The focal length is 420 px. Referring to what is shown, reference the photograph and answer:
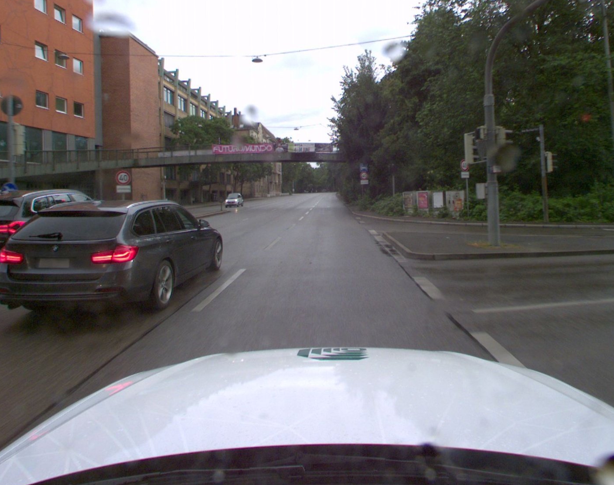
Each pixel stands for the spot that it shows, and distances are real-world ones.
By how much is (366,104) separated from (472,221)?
597 inches

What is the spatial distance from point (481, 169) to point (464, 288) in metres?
21.0

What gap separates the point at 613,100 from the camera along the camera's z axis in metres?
19.3

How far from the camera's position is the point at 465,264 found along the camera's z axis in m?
8.84

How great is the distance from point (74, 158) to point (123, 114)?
13.4m

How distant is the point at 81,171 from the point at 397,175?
25.0 metres

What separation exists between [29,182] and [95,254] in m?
35.5

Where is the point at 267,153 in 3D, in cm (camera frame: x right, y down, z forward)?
(-395, -890, 4185)

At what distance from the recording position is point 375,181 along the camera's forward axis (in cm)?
3055

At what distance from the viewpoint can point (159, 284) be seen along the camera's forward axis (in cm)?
559

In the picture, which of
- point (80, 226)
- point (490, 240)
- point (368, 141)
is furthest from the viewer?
point (368, 141)

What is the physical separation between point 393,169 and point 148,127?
1359 inches

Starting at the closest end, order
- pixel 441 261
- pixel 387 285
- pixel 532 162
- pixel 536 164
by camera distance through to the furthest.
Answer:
pixel 387 285
pixel 441 261
pixel 532 162
pixel 536 164

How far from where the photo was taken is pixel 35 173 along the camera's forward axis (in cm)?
3002

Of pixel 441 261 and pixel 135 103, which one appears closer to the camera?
pixel 441 261

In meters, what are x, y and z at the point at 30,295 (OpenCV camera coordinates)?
(-2.74, 0.49, 4.45)

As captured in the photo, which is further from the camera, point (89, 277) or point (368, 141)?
point (368, 141)

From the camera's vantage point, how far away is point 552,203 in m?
19.1

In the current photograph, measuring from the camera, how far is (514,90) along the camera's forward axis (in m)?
24.9

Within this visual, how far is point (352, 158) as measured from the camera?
3222 centimetres

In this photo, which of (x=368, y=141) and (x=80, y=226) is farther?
(x=368, y=141)

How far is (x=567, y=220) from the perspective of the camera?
18.8 meters

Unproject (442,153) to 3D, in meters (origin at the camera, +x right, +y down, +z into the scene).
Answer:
(9.47, -6.15, 28.44)
